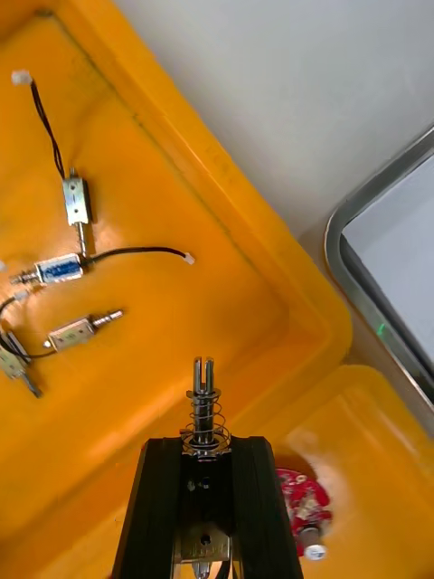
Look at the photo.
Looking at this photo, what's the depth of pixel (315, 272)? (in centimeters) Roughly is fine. 20
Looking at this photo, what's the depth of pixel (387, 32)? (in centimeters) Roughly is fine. 25
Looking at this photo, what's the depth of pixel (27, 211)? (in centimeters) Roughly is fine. 25
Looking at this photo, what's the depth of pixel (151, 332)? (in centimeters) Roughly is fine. 26
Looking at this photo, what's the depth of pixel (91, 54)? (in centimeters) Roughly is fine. 23
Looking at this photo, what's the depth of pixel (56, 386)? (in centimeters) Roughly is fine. 26
